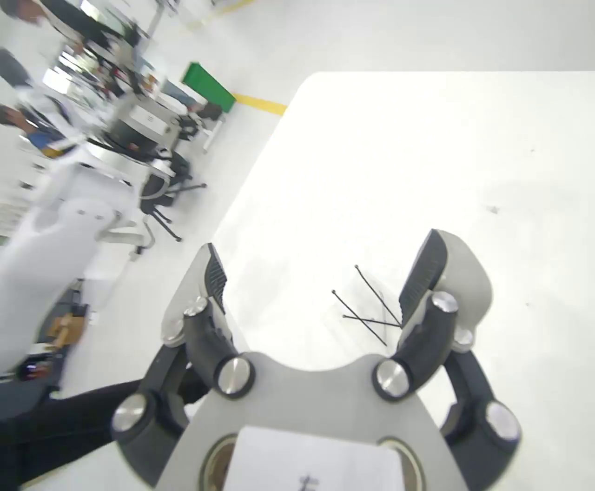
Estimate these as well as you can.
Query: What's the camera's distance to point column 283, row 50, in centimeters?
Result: About 208.0 centimeters from the camera.
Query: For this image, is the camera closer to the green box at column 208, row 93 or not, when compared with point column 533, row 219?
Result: no
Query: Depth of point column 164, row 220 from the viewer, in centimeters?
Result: I'd estimate 253.6 centimeters.
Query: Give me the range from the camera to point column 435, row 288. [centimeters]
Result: 7.9 centimeters.
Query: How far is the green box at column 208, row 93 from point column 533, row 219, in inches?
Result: The distance is about 111.0 inches.
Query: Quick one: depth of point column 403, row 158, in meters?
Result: Close to 0.328 meters.
